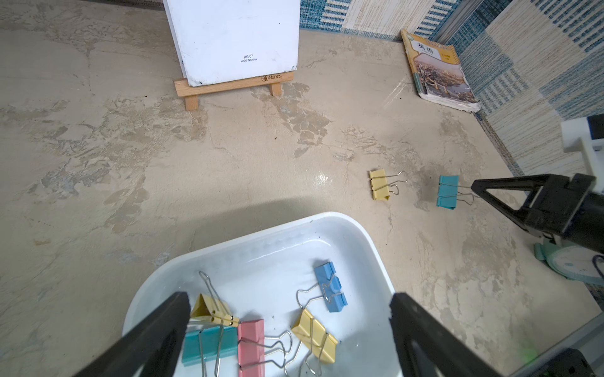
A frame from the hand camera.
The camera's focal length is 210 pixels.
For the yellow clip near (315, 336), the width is 0.03 m.
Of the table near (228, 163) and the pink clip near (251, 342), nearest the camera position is the pink clip.
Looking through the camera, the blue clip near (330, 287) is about 0.25 m away.
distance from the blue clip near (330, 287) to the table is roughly 0.22 m
